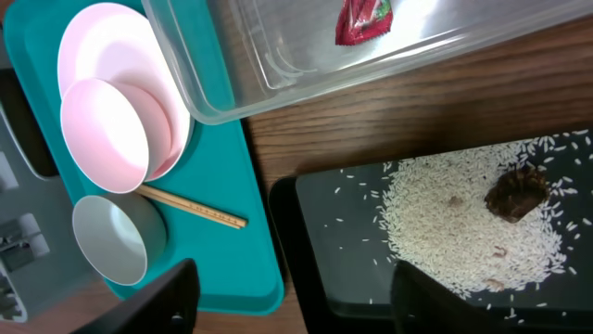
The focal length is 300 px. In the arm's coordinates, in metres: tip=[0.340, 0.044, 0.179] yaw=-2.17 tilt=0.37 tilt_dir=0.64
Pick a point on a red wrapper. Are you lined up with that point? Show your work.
Red wrapper: pixel (365, 18)
Going straight down, the gripper lands at: (368, 144)
Error right in the picture ≈ -0.008 m
Error up in the picture ≈ 0.099 m
Picture right, in the arm's axes = (cos(yaw), sin(yaw)) = (cos(-2.17), sin(-2.17)) = (-0.564, -0.826)
Picture up, in the arm's axes = (-sin(yaw), cos(yaw)) = (0.826, -0.564)
Move = error right * picture right + error up * picture up = -0.008 * (-0.564, -0.826) + 0.099 * (0.826, -0.564) = (0.086, -0.049) m
New position = tip + move = (0.340, 0.044) + (0.086, -0.049) = (0.426, -0.005) m
Distance to move = sqrt(0.086^2 + (-0.049)^2) = 0.099 m
Lined up (within 0.02 m)? 0.099 >= 0.02, so no
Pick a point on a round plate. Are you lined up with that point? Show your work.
Round plate: pixel (109, 50)
Going straight down, the gripper lands at: (368, 144)
Error right in the picture ≈ -0.280 m
Error up in the picture ≈ 0.081 m
Picture right, in the arm's axes = (cos(yaw), sin(yaw)) = (cos(-2.17), sin(-2.17)) = (-0.564, -0.826)
Picture up, in the arm's axes = (-sin(yaw), cos(yaw)) = (0.826, -0.564)
Move = error right * picture right + error up * picture up = -0.280 * (-0.564, -0.826) + 0.081 * (0.826, -0.564) = (0.225, 0.186) m
New position = tip + move = (0.340, 0.044) + (0.225, 0.186) = (0.565, 0.230) m
Distance to move = sqrt(0.225^2 + 0.186^2) = 0.292 m
Lined up (within 0.02 m)? 0.292 >= 0.02, so no
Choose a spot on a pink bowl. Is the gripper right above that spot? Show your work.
Pink bowl: pixel (116, 130)
Going straight down, the gripper lands at: (368, 144)
Error right in the picture ≈ -0.291 m
Error up in the picture ≈ -0.008 m, ignoring height (the point only appears above the landing spot because of the viewpoint)
Picture right, in the arm's axes = (cos(yaw), sin(yaw)) = (cos(-2.17), sin(-2.17)) = (-0.564, -0.826)
Picture up, in the arm's axes = (-sin(yaw), cos(yaw)) = (0.826, -0.564)
Move = error right * picture right + error up * picture up = -0.291 * (-0.564, -0.826) + (-0.008) * (0.826, -0.564) = (0.158, 0.245) m
New position = tip + move = (0.340, 0.044) + (0.158, 0.245) = (0.498, 0.289) m
Distance to move = sqrt(0.158^2 + 0.245^2) = 0.292 m
Lined up (within 0.02 m)? 0.292 >= 0.02, so no
